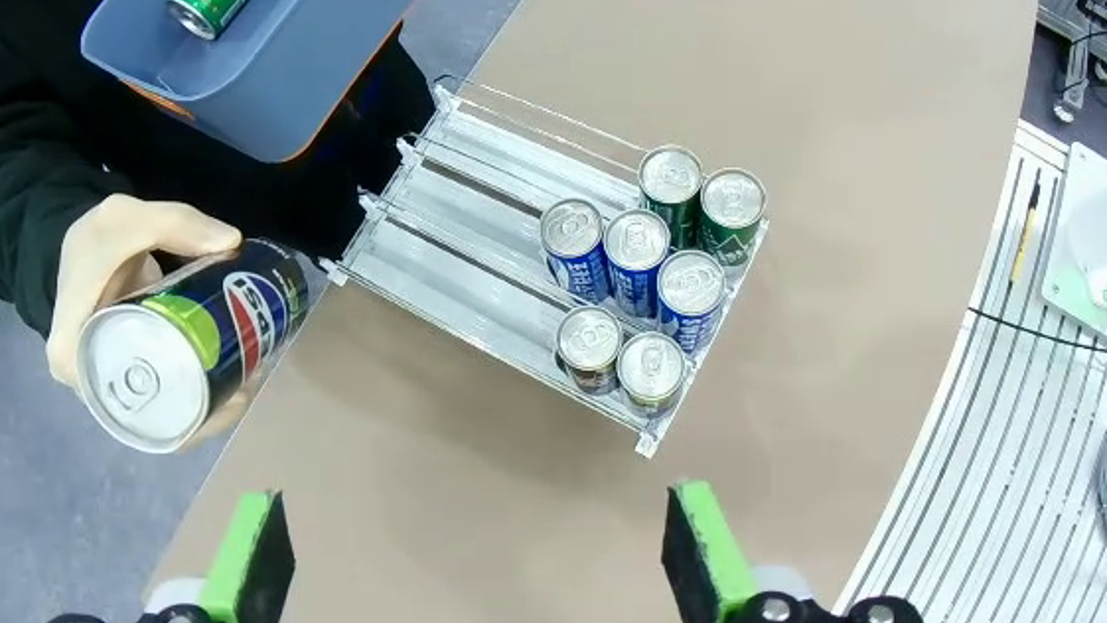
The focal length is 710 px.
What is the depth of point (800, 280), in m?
0.631
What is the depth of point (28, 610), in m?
1.644
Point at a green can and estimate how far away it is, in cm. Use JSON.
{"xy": [733, 200], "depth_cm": 52.7}
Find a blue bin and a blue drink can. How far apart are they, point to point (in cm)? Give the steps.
Blue bin: at (263, 85), depth ≈ 42.0 cm
Blue drink can: at (636, 243), depth ≈ 53.3 cm
Gap in the image plane ≈ 27.2 cm
Depth gap = 53.3 - 42.0 = 11.3 cm
Straight-line distance = sqrt(gap in the image plane^2 + depth gap^2) = sqrt(27.2^2 + 11.3^2) = 29.5 cm
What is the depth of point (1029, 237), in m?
0.700
